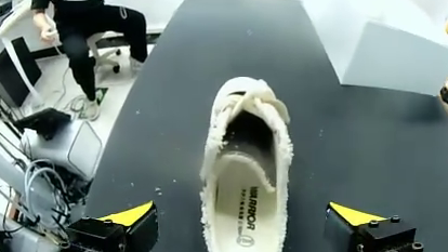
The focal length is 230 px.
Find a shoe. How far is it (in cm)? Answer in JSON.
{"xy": [248, 149], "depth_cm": 22.0}
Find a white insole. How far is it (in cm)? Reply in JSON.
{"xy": [246, 222], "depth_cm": 22.0}
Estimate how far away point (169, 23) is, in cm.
51.7
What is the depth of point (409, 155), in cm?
30.8
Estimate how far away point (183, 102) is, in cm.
35.4
